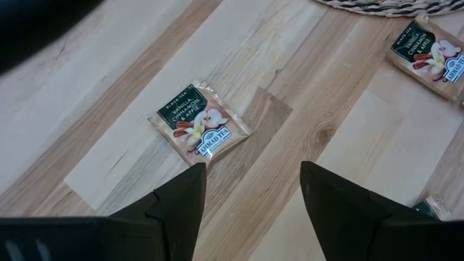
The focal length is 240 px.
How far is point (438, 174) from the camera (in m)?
0.20
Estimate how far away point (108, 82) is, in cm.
23.7
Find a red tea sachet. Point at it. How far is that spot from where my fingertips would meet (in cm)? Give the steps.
Where the fingertips would meet: pixel (255, 173), depth ≈ 11.0 cm
Red tea sachet: pixel (197, 122), depth ≈ 21.9 cm
Ahead = object depth − fingertip depth = 21.9 − 11.0 = 10.9 cm
Right of the fingertips ≈ -4.4 cm
Down from the fingertips ≈ -2.8 cm
Distance = √(ahead² + right² + down²) = √(10.9² + (-4.4)² + (-2.8)²) = 12.1 cm
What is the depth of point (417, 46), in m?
0.23
